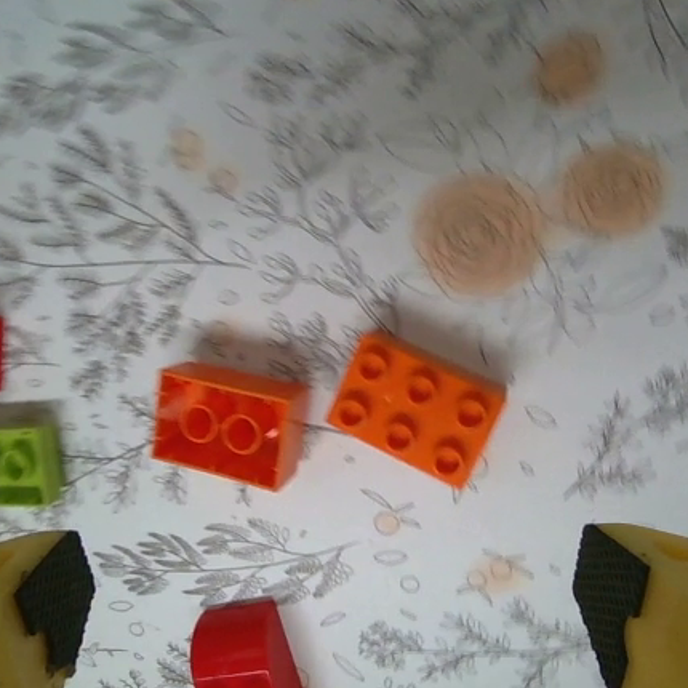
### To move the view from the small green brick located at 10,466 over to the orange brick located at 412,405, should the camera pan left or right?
Right

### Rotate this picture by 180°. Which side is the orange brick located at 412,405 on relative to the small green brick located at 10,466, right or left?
Left

